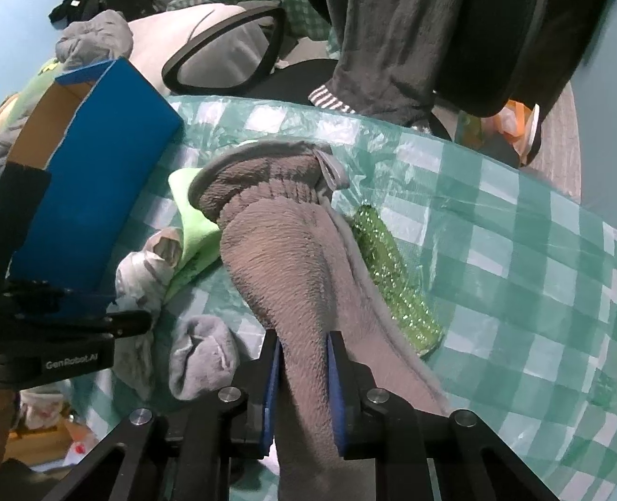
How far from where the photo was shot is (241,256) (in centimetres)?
12.7

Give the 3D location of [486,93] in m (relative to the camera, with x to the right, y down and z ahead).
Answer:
(0.245, -0.221, 0.302)

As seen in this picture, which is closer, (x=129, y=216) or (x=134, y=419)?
(x=134, y=419)

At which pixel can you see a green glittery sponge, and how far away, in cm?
(390,274), 17.6 cm

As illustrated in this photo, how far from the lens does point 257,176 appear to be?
14.4cm

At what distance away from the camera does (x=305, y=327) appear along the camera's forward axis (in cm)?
11.4

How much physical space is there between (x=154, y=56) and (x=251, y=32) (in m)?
0.400

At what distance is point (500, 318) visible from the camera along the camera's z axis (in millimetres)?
165

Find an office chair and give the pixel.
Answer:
(455, 35)

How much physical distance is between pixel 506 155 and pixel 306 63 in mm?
485

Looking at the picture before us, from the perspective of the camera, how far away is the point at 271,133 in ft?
0.783

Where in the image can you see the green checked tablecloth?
(549,270)

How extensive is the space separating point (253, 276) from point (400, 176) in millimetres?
142

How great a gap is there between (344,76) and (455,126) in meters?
0.416

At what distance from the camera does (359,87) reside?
478 mm

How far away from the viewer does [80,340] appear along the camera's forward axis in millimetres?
118

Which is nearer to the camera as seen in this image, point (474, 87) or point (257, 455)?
point (257, 455)

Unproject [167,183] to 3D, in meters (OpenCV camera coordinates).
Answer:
(-0.135, -0.067, 0.251)

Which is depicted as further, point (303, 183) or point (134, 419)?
point (303, 183)

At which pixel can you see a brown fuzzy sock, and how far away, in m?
(286, 265), 0.123 m

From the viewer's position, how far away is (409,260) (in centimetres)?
19.0
